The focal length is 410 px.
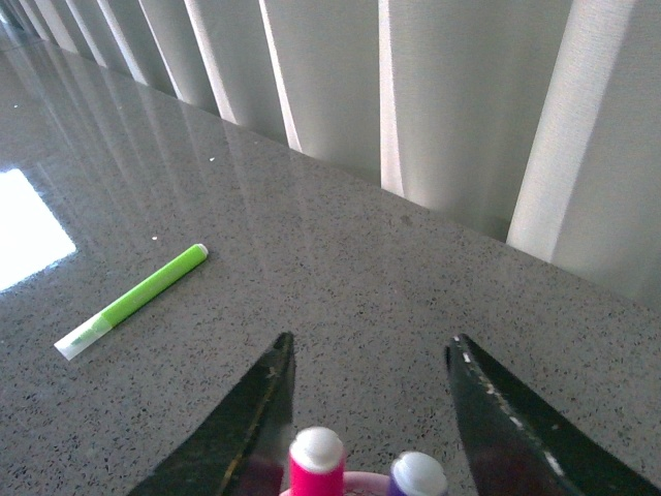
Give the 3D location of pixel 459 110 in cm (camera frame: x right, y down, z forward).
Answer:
(10.6, -11.8, 33.9)

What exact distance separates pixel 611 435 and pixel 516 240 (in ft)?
0.529

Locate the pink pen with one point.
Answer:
(317, 456)

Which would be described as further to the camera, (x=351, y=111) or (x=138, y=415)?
(x=351, y=111)

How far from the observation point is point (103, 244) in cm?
40.8

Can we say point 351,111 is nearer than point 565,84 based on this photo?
No

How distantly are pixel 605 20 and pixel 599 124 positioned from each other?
5.6 cm

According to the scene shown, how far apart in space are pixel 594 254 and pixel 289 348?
0.979 ft

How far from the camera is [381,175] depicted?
1.392 ft

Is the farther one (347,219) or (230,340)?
(347,219)

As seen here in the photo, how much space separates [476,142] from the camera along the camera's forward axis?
360 mm

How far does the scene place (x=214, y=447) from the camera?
6.3 cm

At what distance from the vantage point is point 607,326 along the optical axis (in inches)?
10.87

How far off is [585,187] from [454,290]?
4.41 inches

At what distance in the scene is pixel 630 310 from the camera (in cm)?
28.4

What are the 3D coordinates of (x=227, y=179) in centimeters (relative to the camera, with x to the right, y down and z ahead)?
(-11.7, -8.4, 46.6)

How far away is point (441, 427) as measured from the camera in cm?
23.6

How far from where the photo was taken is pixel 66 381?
11.52 inches
